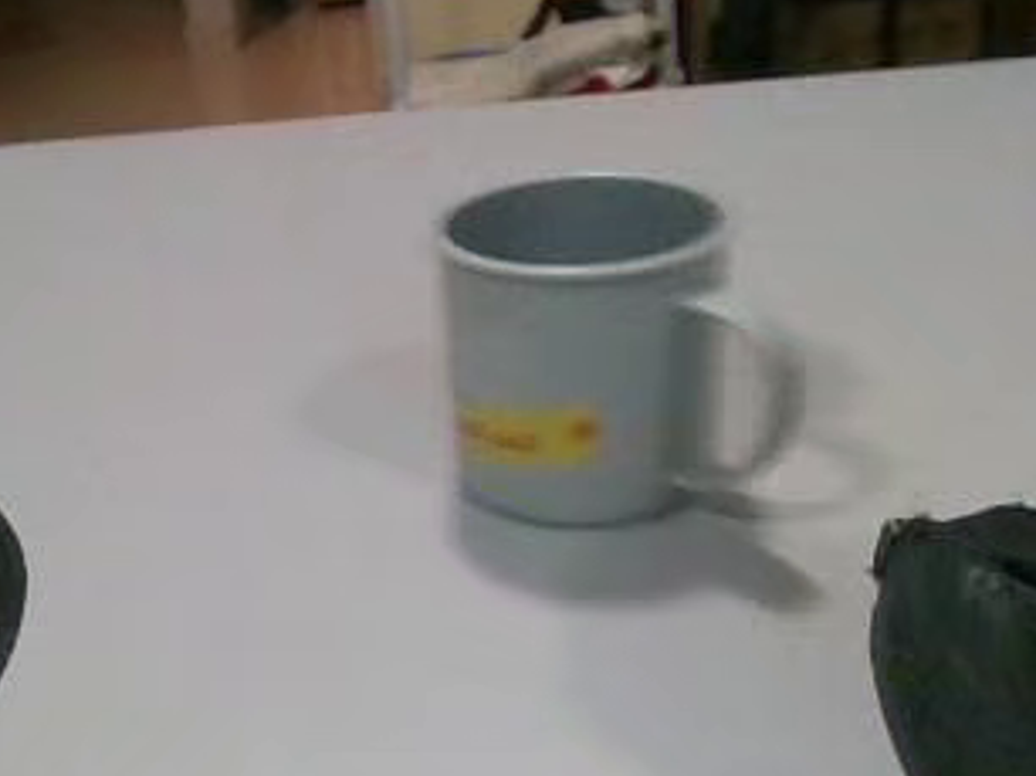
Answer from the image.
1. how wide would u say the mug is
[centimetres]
8.1
